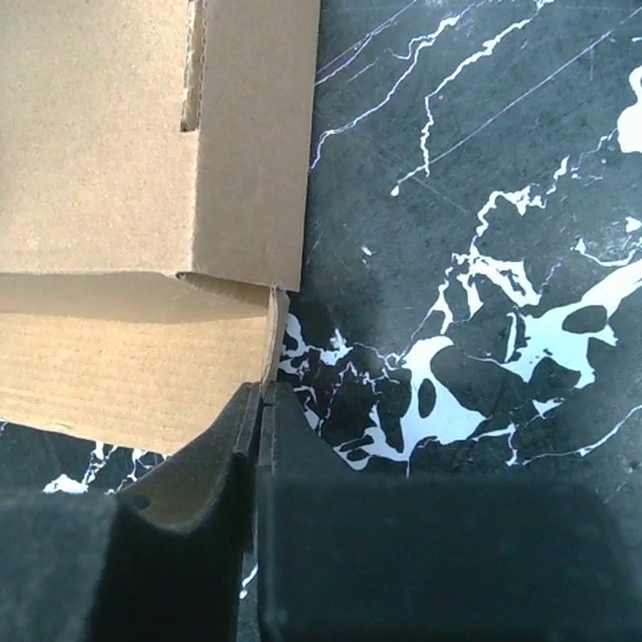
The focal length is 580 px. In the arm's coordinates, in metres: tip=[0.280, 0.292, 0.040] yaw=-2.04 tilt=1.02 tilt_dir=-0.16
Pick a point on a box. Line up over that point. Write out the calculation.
Box: pixel (80, 130)
Going straight down, the gripper lands at: (298, 392)
Offset right in the picture ≈ -0.030 m
Offset up in the picture ≈ 0.063 m
Picture right, in the arm's axes = (cos(yaw), sin(yaw)) = (cos(-2.04), sin(-2.04)) = (-0.452, -0.892)
Picture up, in the arm's axes = (-sin(yaw), cos(yaw)) = (0.892, -0.452)
Move = offset right × picture right + offset up × picture up = -0.030 × (-0.452, -0.892) + 0.063 × (0.892, -0.452) = (0.070, -0.002) m
Goal = tip + move = (0.280, 0.292) + (0.070, -0.002) = (0.350, 0.290) m
Distance to move = √(0.070² + (-0.002)²) = 0.070 m
Lined up before the move (within 0.02 m)? 0.070 ≥ 0.02, so no
